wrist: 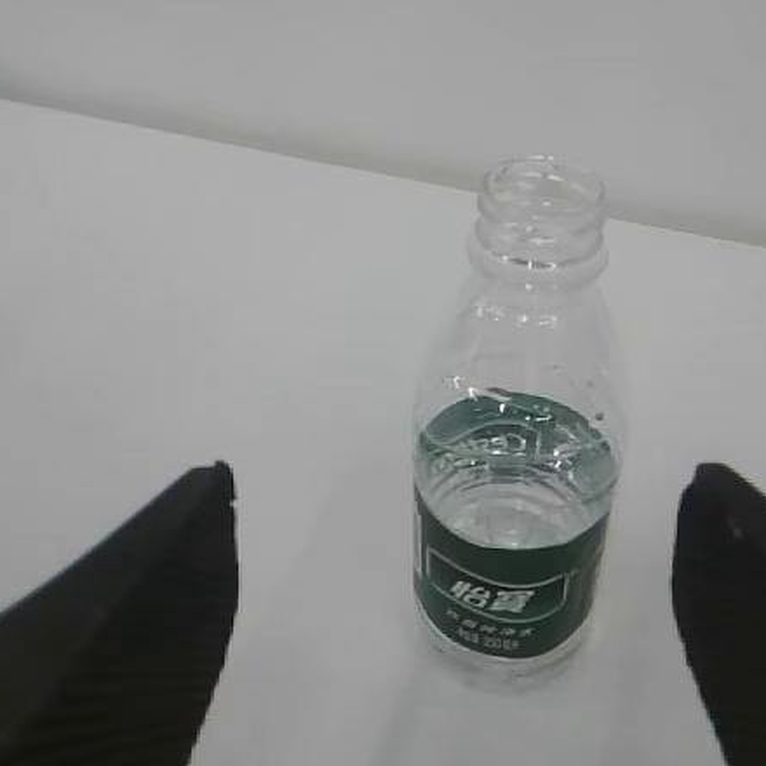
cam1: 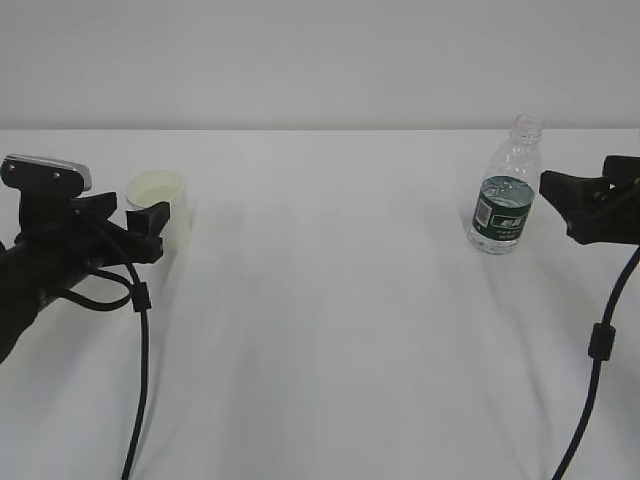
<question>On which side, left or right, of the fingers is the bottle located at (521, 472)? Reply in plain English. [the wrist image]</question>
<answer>The answer is right.</answer>
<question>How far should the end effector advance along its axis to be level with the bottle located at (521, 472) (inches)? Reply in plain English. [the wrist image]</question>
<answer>Something like 3.5in.</answer>
